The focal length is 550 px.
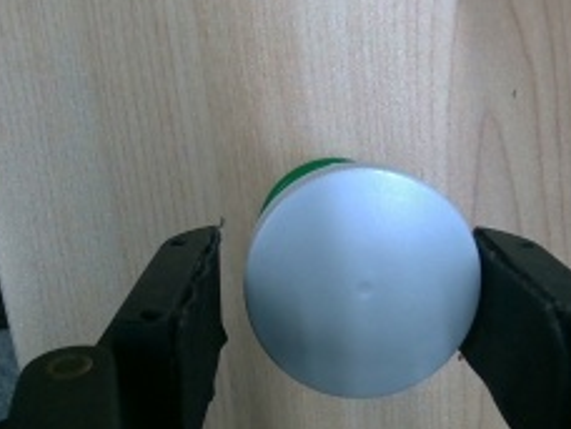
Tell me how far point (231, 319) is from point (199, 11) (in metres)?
0.081

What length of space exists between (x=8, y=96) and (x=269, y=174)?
0.227 feet

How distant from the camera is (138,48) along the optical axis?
0.139 m

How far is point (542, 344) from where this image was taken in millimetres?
71

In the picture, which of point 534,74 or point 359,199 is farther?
point 534,74

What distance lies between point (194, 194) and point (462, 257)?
0.262ft

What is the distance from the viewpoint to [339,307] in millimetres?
83

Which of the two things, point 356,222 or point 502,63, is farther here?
point 502,63

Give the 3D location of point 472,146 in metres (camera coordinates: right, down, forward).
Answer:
(0.049, -0.018, 0.142)

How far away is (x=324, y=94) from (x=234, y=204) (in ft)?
0.121

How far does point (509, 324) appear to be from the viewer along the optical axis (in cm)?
7.9

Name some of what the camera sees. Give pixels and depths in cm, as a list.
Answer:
- upright silver-capped bottle (361,297): 8.3 cm

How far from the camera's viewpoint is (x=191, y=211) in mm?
145

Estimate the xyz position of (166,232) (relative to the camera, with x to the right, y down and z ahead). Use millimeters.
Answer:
(-32, 5, 146)

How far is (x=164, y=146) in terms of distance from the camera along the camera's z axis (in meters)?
0.143

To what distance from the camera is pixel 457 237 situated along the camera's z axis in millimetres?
84

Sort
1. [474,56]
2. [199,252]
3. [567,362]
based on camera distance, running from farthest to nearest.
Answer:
1. [474,56]
2. [199,252]
3. [567,362]

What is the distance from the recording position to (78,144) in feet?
0.468
